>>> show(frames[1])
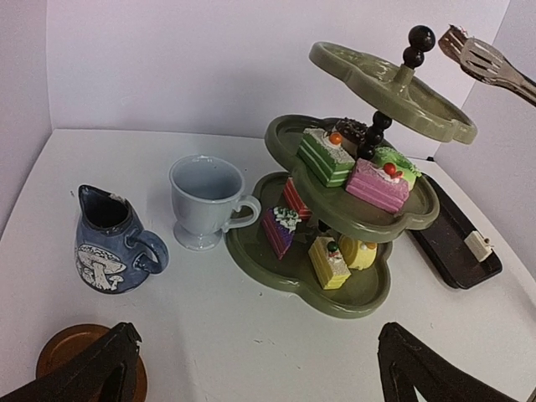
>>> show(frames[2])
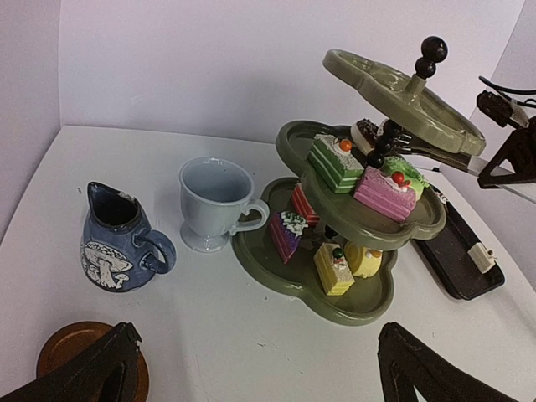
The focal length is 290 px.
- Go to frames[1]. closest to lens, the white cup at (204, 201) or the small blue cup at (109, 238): The small blue cup
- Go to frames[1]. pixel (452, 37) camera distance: 0.265 m
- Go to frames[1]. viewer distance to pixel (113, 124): 0.521 m
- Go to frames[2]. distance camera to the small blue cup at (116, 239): 0.243 m
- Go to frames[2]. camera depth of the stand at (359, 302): 0.349 m
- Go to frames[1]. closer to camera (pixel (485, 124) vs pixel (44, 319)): Pixel (44, 319)
